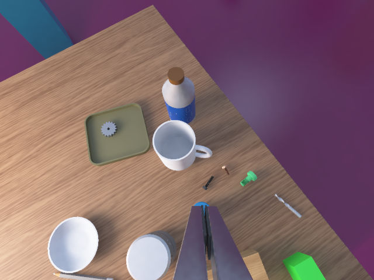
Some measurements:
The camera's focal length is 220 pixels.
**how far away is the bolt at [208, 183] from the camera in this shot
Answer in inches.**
19.6 inches.

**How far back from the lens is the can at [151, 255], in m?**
0.365 meters.

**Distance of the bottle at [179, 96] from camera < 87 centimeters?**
Yep.

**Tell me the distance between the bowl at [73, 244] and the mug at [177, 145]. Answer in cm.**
31.0 centimeters.

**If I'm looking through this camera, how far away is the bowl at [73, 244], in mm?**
475 millimeters.

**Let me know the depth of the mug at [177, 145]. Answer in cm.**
53.5 centimeters.

